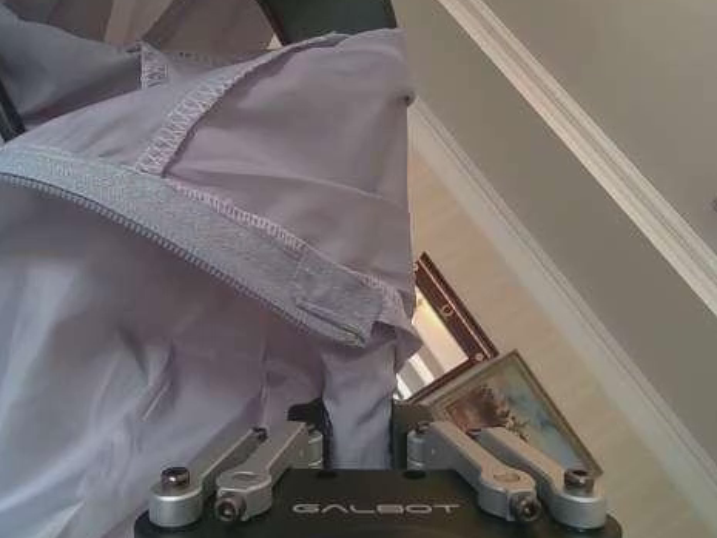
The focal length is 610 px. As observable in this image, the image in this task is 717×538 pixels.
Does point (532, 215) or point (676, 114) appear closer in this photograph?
point (676, 114)

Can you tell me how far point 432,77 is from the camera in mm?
3822

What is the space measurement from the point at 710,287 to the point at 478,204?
1563mm

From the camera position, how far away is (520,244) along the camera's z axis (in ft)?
12.699

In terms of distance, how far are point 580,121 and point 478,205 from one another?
1.102m

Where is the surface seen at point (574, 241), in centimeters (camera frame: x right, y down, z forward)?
(119.3, -15.3, 340.4)

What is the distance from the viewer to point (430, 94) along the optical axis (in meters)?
3.966

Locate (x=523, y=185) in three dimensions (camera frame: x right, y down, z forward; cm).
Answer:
(95.8, -48.5, 357.6)

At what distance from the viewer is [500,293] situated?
3766 millimetres

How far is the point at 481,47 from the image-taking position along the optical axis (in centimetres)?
315.1

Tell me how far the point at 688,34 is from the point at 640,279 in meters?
1.263

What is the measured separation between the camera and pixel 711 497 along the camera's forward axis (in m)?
3.363

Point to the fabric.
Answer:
[224, 213]

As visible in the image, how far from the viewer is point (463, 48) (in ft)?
10.869

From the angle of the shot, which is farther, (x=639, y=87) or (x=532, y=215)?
(x=532, y=215)

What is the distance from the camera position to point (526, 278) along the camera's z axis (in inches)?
149.55

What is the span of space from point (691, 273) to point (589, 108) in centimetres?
87.3
